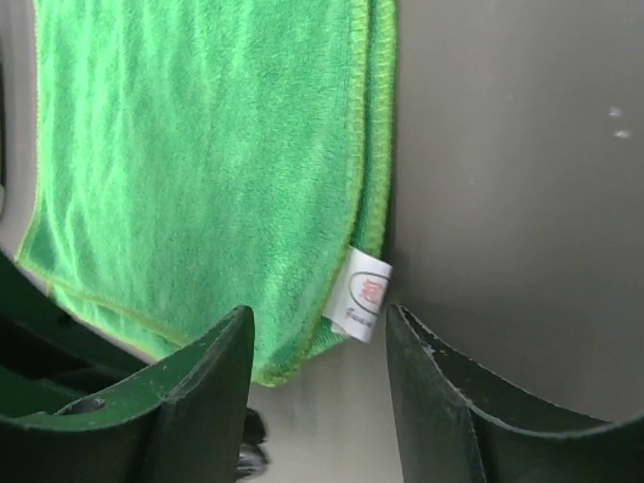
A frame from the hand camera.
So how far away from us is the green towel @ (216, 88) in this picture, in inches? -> 7.8 inches
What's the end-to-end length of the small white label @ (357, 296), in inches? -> 1.1 inches
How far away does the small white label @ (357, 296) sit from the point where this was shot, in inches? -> 6.0 inches
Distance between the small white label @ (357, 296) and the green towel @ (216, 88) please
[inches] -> 4.4 inches
